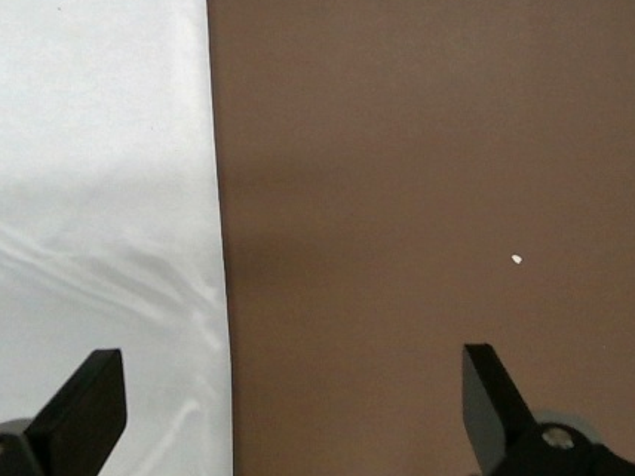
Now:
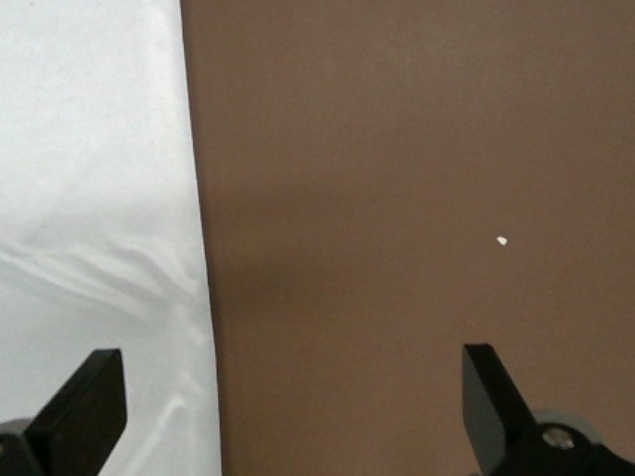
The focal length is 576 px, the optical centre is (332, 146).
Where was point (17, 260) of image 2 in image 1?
[38, 261]
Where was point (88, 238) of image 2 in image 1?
[109, 242]
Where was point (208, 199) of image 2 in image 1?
[229, 208]
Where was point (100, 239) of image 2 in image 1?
[120, 244]
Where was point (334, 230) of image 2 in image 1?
[352, 243]
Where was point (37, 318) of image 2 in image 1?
[57, 318]
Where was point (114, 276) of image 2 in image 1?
[134, 280]
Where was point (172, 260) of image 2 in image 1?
[192, 267]
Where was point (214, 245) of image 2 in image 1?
[233, 253]
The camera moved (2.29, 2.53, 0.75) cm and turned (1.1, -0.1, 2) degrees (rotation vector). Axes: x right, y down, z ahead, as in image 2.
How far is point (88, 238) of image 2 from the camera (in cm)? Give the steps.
Same point in image 1: (109, 242)
Lens distortion: small
With the camera's turn undone = (109, 242) rotated by (-1.1, 0.1, -2) degrees = (113, 261)
Shift in x = 113 − 88 = 25 px
Pixels from centre = 113 − 332 = -219 px
Depth = (focal length × move right − pixels from centre × move ahead) ÷ shift = (576 × 2.29 − (-219) × 0.75) ÷ 25 = (1319.04 − (-164.25)) ÷ 25 = 1483.29 ÷ 25 = 59.3 cm
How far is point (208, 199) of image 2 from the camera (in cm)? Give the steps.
Same point in image 1: (229, 208)
Lens distortion: small
With the camera's turn undone = (229, 208) rotated by (-1.1, 0.1, -2) degrees = (232, 223)
Shift in x = 232 − 208 = 24 px
Pixels from centre = 232 − 332 = -100 px
Depth = (focal length × move right − pixels from centre × move ahead) ÷ shift = (576 × 2.29 − (-100) × 0.75) ÷ 24 = (1319.04 − (-75)) ÷ 24 = 1394.04 ÷ 24 = 58.1 cm
